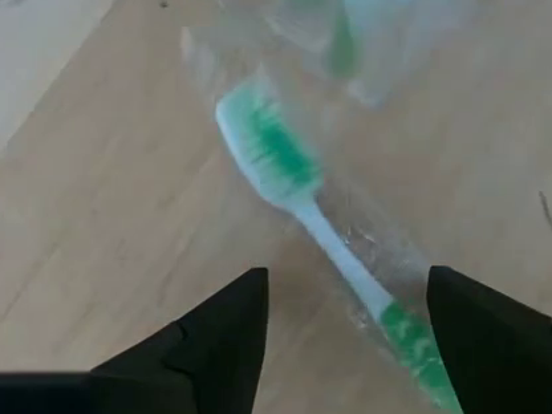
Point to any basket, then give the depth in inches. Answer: not in view
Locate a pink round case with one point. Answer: not in view
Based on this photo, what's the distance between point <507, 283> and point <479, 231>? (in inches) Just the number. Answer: 0.6
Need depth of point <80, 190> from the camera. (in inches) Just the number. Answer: 4.9
